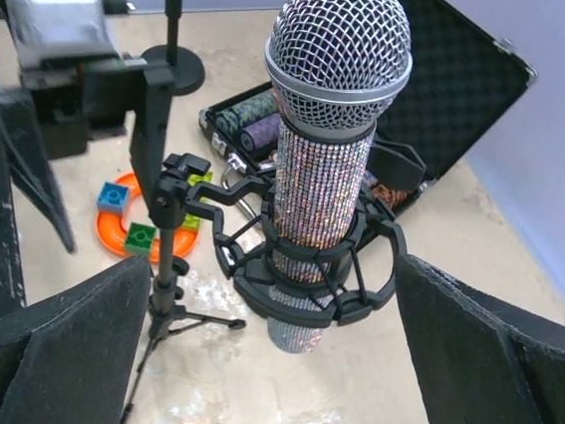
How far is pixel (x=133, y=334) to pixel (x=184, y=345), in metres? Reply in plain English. Measured point to point, pixel (x=133, y=334) and pixel (x=184, y=345) are 0.387 metres apart.
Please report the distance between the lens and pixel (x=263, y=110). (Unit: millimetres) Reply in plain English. From the lens, pixel (x=263, y=110) is about 658 millimetres away.
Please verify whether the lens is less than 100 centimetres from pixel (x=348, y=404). yes
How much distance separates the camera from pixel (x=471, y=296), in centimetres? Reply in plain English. Pixel (x=471, y=296) has a depth from the camera of 10.2 centimetres.
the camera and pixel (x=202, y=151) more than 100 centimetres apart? no
